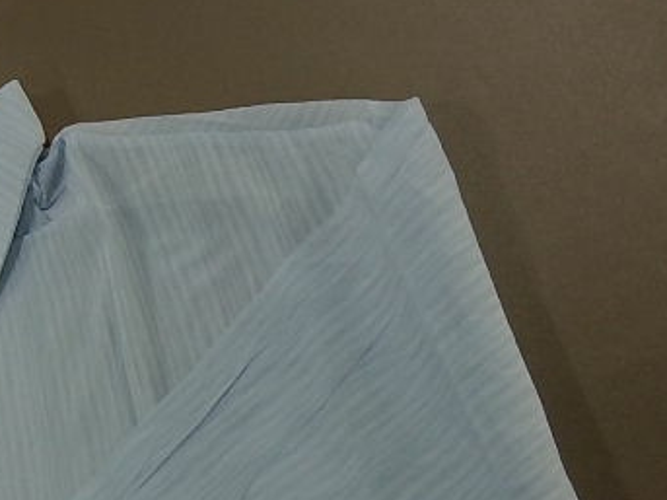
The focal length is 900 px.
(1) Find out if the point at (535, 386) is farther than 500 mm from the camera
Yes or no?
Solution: No
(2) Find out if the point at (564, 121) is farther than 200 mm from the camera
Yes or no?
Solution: Yes
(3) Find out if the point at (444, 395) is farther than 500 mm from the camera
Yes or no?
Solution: No
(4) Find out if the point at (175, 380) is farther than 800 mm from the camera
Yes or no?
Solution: No
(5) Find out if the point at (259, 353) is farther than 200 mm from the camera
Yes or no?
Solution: Yes
